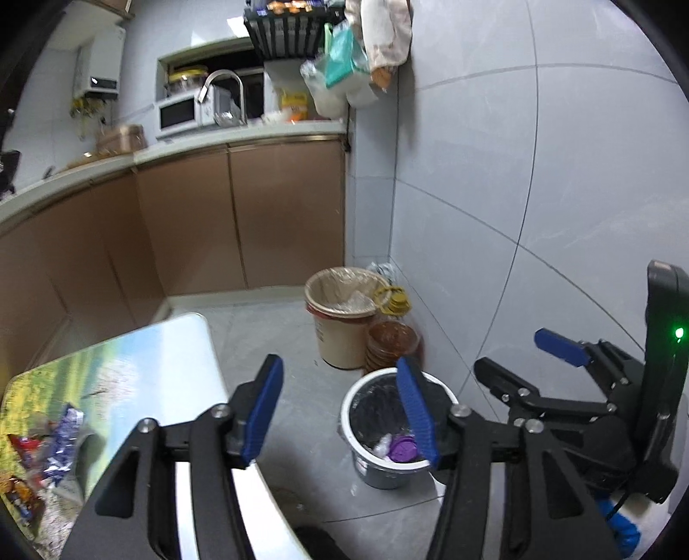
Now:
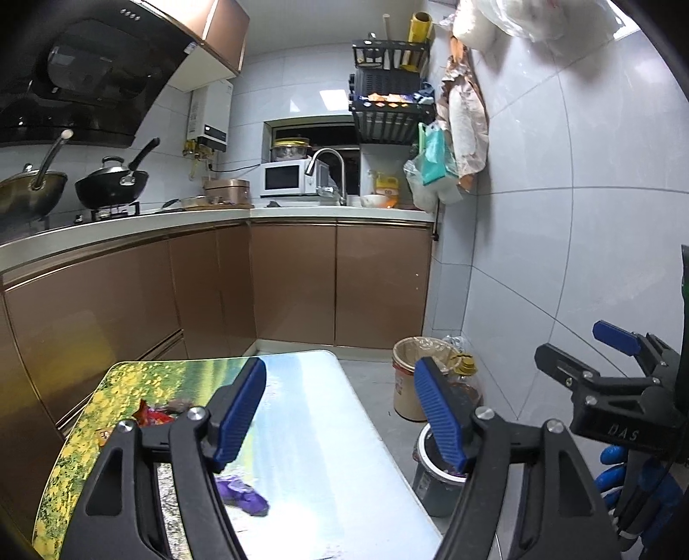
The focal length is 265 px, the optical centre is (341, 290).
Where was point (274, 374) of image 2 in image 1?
[132, 360]
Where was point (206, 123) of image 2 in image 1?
[92, 76]
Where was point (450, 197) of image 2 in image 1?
[361, 99]
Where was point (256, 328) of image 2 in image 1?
[162, 286]
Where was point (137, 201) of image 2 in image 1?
[11, 185]
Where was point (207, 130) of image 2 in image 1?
[94, 83]
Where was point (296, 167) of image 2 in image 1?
[191, 98]
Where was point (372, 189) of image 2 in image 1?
[277, 108]
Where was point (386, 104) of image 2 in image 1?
[285, 10]
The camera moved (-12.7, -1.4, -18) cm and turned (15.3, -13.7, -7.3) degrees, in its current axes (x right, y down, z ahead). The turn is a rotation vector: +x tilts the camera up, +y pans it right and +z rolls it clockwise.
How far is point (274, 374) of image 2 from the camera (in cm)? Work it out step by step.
Match in image 1: (132, 360)
Lens distortion: too large to triangulate
Depth by eye ≈ 53.6 cm
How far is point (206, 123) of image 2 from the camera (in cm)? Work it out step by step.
Match in image 1: (92, 76)
Lens distortion: too large to triangulate
Depth by eye ≈ 128.1 cm
